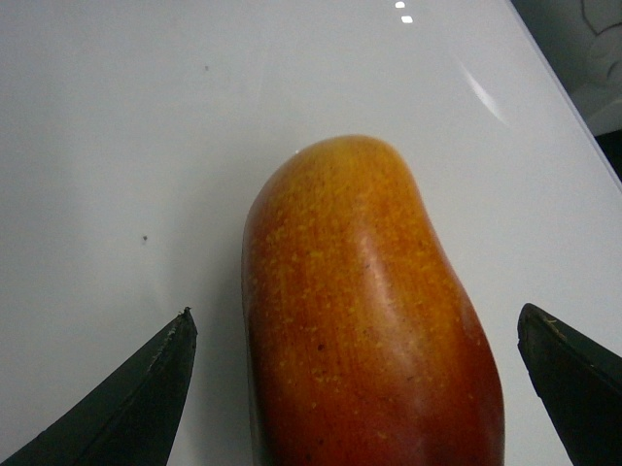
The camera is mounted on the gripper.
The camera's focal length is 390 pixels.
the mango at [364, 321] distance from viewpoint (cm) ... 7.7
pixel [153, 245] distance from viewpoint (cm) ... 13.2
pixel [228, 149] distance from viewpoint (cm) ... 15.0
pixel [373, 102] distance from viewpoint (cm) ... 18.1
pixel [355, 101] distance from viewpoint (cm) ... 17.8
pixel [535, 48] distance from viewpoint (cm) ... 22.9
